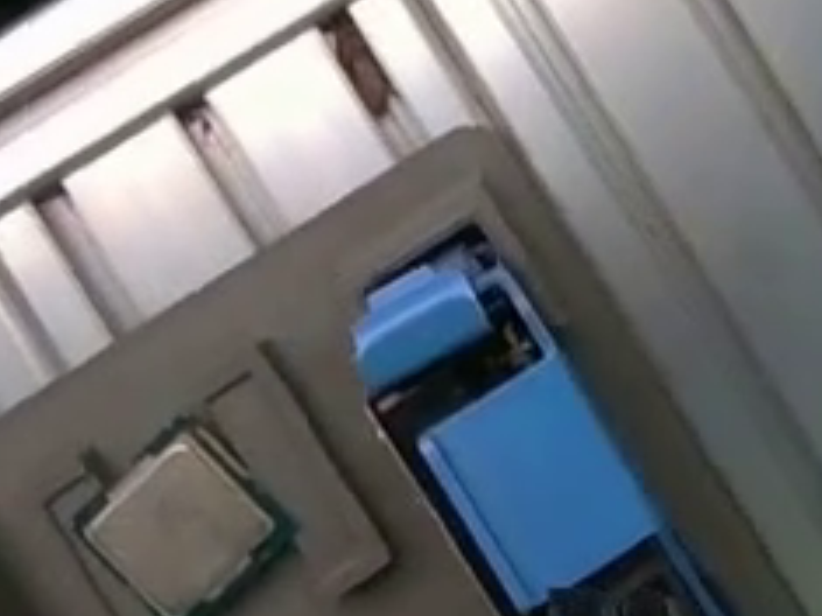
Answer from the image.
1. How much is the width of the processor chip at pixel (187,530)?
0.036 meters
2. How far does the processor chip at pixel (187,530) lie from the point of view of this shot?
0.309 meters
